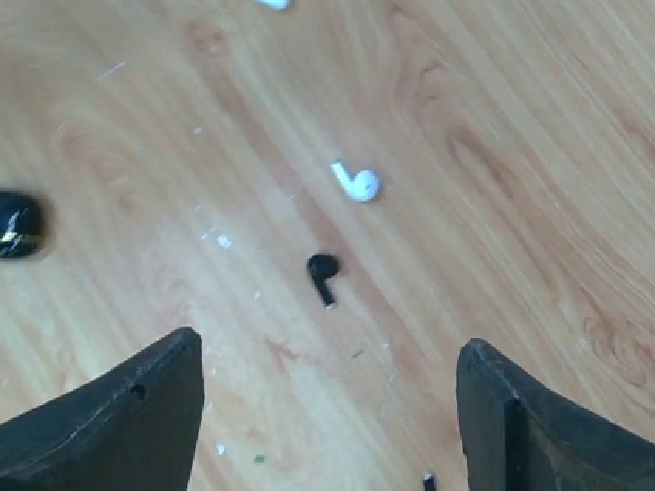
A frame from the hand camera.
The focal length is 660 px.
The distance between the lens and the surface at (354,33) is 39.6 cm.
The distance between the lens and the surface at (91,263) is 42.5 cm.
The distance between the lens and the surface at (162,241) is 41.5 cm.
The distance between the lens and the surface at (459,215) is 37.8 cm.
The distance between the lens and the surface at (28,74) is 44.0 cm.
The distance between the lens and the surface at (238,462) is 39.9 cm.
